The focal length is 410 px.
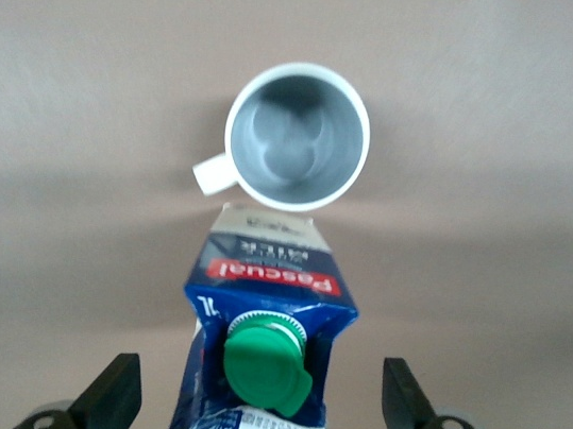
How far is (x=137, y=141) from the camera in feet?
1.068

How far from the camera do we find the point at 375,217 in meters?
0.346

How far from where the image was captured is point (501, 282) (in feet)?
1.189

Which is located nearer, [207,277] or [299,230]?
[207,277]

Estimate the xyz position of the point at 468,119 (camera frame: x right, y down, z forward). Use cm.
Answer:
(14.8, -7.7, 33.5)

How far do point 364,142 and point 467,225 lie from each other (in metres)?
0.165

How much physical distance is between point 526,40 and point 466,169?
110 mm

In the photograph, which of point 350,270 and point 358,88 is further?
point 350,270

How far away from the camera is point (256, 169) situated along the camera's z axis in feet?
1.014

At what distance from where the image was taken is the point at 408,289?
14.13 inches

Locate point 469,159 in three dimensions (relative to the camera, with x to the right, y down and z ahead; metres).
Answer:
(0.152, -0.045, 0.341)

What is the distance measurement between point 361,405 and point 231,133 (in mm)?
284

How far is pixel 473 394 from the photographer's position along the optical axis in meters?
0.381

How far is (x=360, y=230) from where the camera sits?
1.139 feet

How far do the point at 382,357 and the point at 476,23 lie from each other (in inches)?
11.40

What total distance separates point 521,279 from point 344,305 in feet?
0.889

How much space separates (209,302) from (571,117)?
13.40 inches

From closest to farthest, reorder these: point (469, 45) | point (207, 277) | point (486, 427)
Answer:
point (207, 277) → point (469, 45) → point (486, 427)

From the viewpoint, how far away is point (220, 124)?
0.326 meters

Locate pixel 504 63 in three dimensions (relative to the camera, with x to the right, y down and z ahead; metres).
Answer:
(0.174, -0.121, 0.329)

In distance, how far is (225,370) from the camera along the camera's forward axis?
0.505ft

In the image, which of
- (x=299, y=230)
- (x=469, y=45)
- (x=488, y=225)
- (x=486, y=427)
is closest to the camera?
(x=299, y=230)
